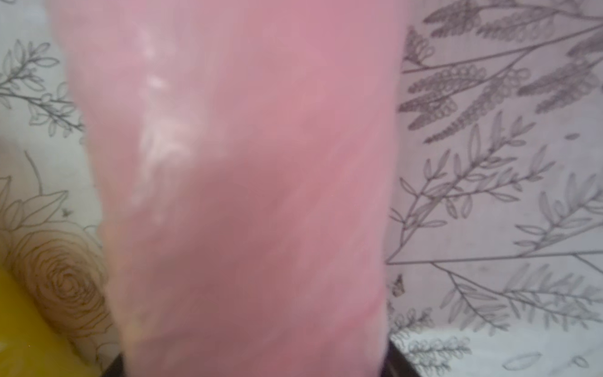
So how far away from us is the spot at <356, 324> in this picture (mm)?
74 mm
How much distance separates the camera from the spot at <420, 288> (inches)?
4.2 in
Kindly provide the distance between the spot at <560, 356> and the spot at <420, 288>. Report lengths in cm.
5.3 cm
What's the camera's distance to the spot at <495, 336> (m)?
0.115 m
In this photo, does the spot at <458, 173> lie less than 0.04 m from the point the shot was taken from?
no
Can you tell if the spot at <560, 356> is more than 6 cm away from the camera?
yes
